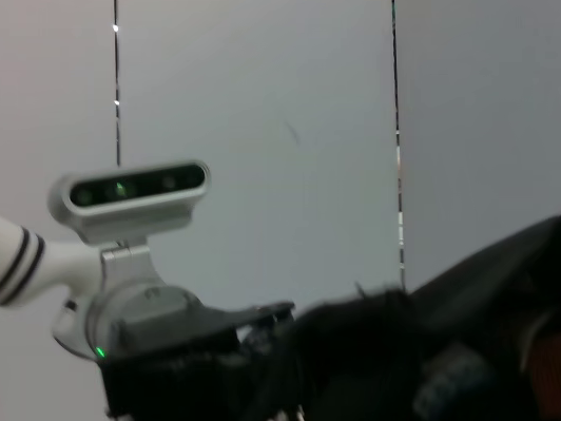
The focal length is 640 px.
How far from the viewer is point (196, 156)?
2.765 ft

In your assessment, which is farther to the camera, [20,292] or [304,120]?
[304,120]

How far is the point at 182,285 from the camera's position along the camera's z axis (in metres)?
0.836

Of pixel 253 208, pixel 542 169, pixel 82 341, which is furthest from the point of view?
pixel 253 208

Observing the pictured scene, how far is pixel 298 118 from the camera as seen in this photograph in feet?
2.900

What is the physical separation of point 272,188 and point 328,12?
262 mm

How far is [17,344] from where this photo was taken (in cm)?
76.7

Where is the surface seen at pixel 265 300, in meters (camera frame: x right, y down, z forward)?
(-0.021, 0.122, 0.870)

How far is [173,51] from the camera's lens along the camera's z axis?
0.836m

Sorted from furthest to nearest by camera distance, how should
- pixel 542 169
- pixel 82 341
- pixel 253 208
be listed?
pixel 253 208 → pixel 542 169 → pixel 82 341

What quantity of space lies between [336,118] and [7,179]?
431 mm

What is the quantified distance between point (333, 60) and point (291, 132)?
121 millimetres

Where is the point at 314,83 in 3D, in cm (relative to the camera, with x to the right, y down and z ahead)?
(4.8, -17.7, 89.1)

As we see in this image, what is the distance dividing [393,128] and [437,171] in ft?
0.348

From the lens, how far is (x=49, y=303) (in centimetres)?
77.7

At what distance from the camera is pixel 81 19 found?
804 millimetres

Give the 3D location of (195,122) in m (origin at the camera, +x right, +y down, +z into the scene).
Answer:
(-0.111, -0.115, 0.843)

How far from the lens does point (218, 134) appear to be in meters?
0.852

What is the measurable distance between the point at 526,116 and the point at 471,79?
0.339 feet

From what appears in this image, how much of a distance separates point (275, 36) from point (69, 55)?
0.882 ft

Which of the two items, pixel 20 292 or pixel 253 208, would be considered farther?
pixel 253 208

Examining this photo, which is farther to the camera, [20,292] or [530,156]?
[530,156]

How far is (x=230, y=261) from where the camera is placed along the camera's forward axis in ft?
2.806
